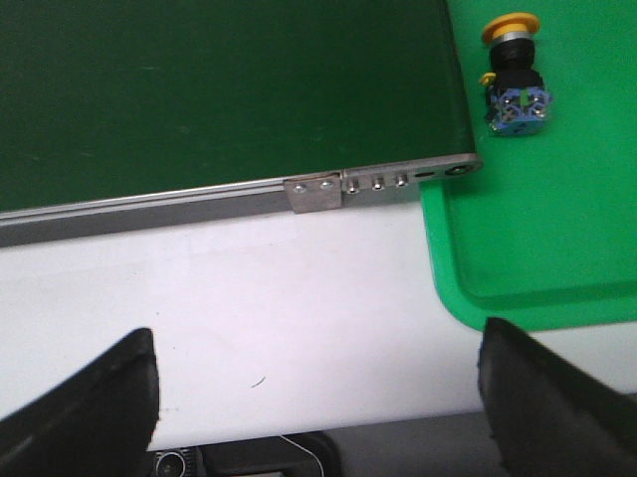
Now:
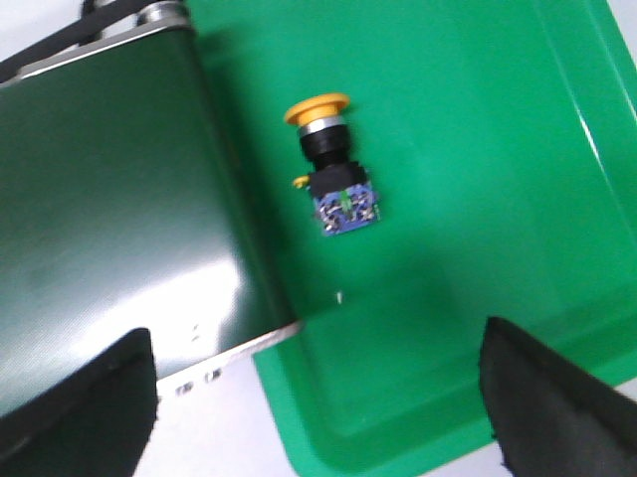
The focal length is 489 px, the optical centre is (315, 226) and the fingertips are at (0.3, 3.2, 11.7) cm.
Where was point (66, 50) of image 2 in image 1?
out of view
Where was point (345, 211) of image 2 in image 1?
[522, 106]
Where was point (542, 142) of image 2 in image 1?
out of view
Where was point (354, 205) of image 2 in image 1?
[531, 103]
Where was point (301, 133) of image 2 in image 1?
[494, 44]
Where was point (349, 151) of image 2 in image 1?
[532, 65]
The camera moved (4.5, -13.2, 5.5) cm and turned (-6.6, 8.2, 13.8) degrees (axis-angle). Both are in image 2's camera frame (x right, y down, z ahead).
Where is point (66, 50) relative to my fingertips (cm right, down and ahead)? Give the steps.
Match in image 1: out of view, so can't triangulate
Estimated depth ≈ 23.9 cm
Right of the camera ≈ -12.0 cm
Down from the camera ≈ -8.6 cm
From the fingertips = (right, down, depth) - fingertips = (-12.0, -8.6, 23.9) - (0.3, 3.2, 11.7) = (-12.3, -11.8, 12.2) cm
Between the fingers? no
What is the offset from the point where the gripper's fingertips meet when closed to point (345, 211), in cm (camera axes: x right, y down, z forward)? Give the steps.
Match in image 1: (522, 106)
Lens distortion: small
Without the rotation = (522, 106) rotated by (6.6, -8.2, -13.8) degrees = (410, 13)
Disparity in y = 13 - 211 = -198 px
Pixels from centre = 13 - 226 = -213 px
Depth = (focal length · move down - pixels from centre · move ahead) / disparity = (489 · (-13.2) - (-213) · 5.5) / (-198) = (-6454.8 - (-1171.5)) / (-198) = -5283.3 / (-198) = 26.7 cm
Right of the camera = (x - centre x) · depth / focal length = (345 - 315) · 26.7 / 489 = 1.6 cm
Down from the camera = (y - centre y) · depth / focal length = (211 - 226) · 26.7 / 489 = -0.8 cm
From the fingertips = (right, down, depth) - fingertips = (1.6, -0.8, 26.7) - (0.3, 3.2, 11.7) = (1.3, -4.0, 15.0) cm
Between the fingers? no
